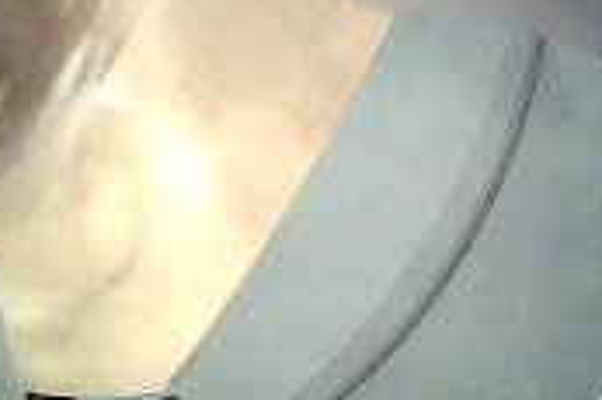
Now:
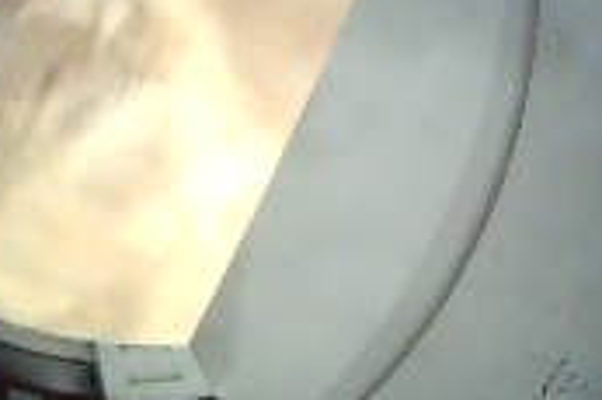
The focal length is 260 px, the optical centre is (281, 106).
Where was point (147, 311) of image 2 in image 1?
[130, 373]
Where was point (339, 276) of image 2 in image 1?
[309, 295]
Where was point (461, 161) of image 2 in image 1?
[441, 200]
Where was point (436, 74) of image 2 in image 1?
[427, 104]
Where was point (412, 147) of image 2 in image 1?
[393, 178]
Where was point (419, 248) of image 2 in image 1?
[390, 279]
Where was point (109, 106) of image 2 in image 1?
[64, 232]
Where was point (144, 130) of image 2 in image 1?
[110, 250]
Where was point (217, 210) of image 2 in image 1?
[197, 299]
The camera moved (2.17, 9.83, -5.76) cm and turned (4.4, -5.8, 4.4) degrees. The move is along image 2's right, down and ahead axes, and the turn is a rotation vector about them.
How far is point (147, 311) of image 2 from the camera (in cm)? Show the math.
In image 1: (130, 373)
Lens distortion: too large to triangulate
Estimated depth ≈ 22.9 cm
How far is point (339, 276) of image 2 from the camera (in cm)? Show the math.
In image 1: (309, 295)
Lens distortion: too large to triangulate
Estimated depth ≈ 63.7 cm
